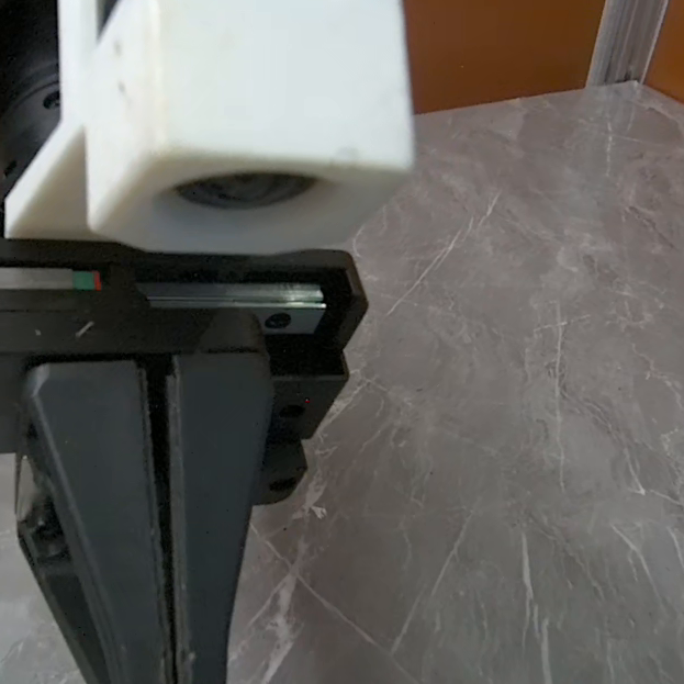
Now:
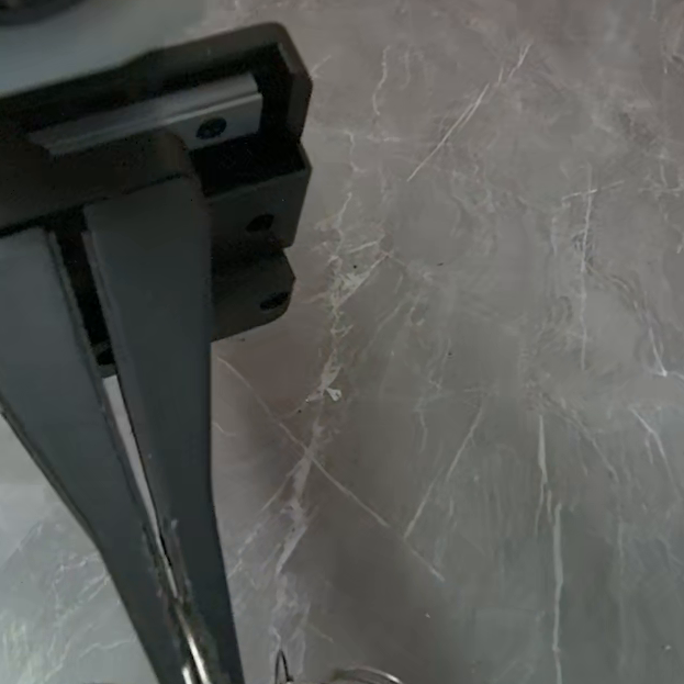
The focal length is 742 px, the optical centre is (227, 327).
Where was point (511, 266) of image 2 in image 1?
[488, 391]
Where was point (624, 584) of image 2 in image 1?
out of view
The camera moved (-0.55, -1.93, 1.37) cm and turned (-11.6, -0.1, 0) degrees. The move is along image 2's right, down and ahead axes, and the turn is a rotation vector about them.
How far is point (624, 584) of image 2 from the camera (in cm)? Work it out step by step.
Match in image 1: out of view, so can't triangulate
Depth: about 28.1 cm
